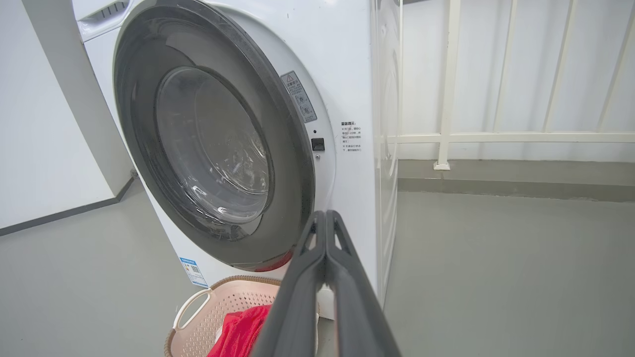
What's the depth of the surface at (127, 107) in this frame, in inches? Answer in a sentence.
The surface at (127, 107) lies at roughly 19.0 inches from the camera.

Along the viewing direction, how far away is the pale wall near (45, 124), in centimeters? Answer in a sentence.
From the viewpoint of this photo, the pale wall near (45, 124) is 142.7 centimeters away.

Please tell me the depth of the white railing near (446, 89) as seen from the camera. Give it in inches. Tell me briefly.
The white railing near (446, 89) sits 43.9 inches from the camera.

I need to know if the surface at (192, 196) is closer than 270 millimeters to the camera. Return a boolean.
False

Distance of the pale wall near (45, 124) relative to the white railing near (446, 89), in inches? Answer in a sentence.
Taking depth into account, the white railing near (446, 89) and the pale wall near (45, 124) are 90.5 inches apart.

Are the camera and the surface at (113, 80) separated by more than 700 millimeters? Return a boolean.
False

